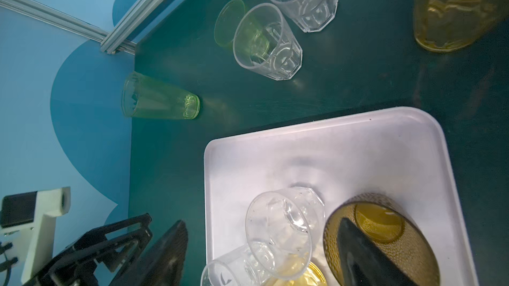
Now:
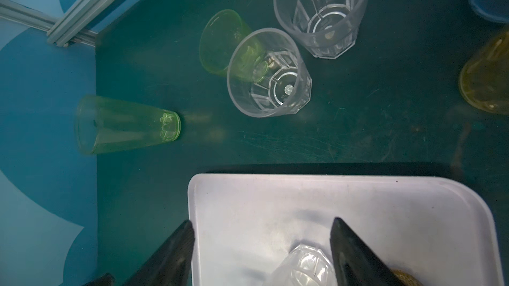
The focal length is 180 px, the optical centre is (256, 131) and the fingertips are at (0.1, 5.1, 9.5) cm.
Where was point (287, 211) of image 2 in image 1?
[284, 160]
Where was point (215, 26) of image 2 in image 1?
[226, 15]
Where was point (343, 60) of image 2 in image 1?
[326, 32]
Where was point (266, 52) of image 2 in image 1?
[264, 28]
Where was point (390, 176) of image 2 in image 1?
[364, 113]
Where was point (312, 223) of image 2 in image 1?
[304, 167]
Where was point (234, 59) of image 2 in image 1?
[239, 31]
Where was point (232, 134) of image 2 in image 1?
[241, 105]
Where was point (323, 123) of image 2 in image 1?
[311, 84]
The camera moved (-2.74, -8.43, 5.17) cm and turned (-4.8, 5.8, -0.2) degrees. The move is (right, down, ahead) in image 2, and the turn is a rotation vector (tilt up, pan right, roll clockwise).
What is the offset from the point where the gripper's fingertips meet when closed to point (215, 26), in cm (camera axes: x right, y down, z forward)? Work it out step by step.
Same point in image 1: (226, 15)
Lens distortion: small, but non-square pixels can throw off triangulation
Estimated depth ≈ 23.0 cm
Right of the camera ≈ -5.2 cm
Down from the camera ≈ -12.4 cm
Offset = (right, down, depth) - fingertips = (-5.2, -12.4, 23.0) - (0.1, 5.1, 9.5) = (-5.3, -17.5, 13.5) cm
Between the fingers? no
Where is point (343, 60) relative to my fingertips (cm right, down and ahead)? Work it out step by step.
Same point in image 1: (326, 32)
Lens distortion: small, but non-square pixels can throw off triangulation
Estimated depth ≈ 22.4 cm
Right of the camera ≈ 10.8 cm
Down from the camera ≈ -8.2 cm
Offset = (right, down, depth) - fingertips = (10.8, -8.2, 22.4) - (0.1, 5.1, 9.5) = (10.7, -13.3, 12.9) cm
Between the fingers? no
